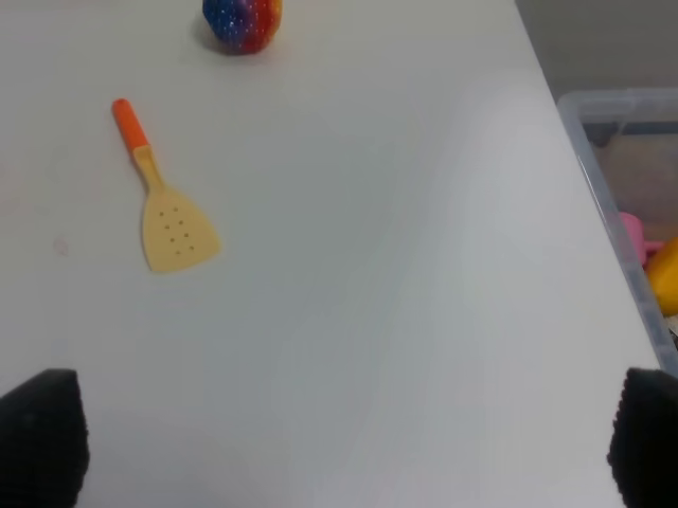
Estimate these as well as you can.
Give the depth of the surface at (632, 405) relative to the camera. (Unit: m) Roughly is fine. 0.12 meters
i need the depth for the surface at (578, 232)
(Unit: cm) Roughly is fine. 48 centimeters
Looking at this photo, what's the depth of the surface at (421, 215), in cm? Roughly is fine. 48 centimeters
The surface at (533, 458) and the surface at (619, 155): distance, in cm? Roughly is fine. 37 centimeters
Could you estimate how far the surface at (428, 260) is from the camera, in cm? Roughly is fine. 46 centimeters
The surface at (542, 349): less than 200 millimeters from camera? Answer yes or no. No
